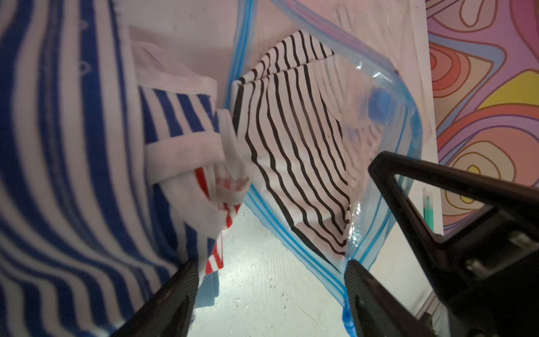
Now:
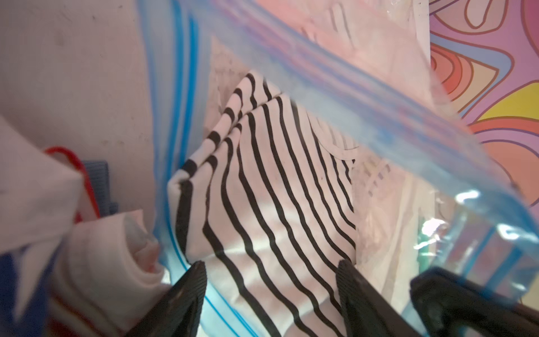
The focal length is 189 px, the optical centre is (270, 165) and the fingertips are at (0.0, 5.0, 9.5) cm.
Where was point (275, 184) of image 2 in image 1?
[291, 128]
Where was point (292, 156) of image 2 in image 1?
[305, 113]
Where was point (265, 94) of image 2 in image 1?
[286, 64]
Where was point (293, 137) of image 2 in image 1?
[306, 99]
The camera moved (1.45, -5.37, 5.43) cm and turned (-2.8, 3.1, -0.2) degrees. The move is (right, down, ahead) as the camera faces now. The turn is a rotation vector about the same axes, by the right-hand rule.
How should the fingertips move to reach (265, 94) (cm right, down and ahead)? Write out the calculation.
Match in image 1: (286, 64)
Lens distortion: small, but non-square pixels can throw off triangulation
Depth ≈ 15.8 cm
Right of the camera ≈ -0.4 cm
Down from the camera ≈ -5.6 cm
From the fingertips = (right, down, depth) − fingertips = (-0.4, -5.6, 15.8) − (0.0, 5.0, 9.5) = (-0.4, -10.6, 6.3) cm
Is that point where the fingertips would close? no
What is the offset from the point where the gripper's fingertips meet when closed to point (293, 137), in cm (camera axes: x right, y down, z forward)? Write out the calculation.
Match in image 1: (306, 99)
Lens distortion: small, but non-square pixels can throw off triangulation
Depth ≈ 17.8 cm
Right of the camera = (x − centre x) × depth / focal length = (293 − 270) × 17.8 / 189 = 2.2 cm
Down from the camera = (y − centre y) × depth / focal length = (137 − 165) × 17.8 / 189 = -2.6 cm
From the fingertips = (right, down, depth) − fingertips = (2.2, -2.6, 17.8) − (0.0, 5.0, 9.5) = (2.2, -7.6, 8.3) cm
Is that point where the fingertips would close? no
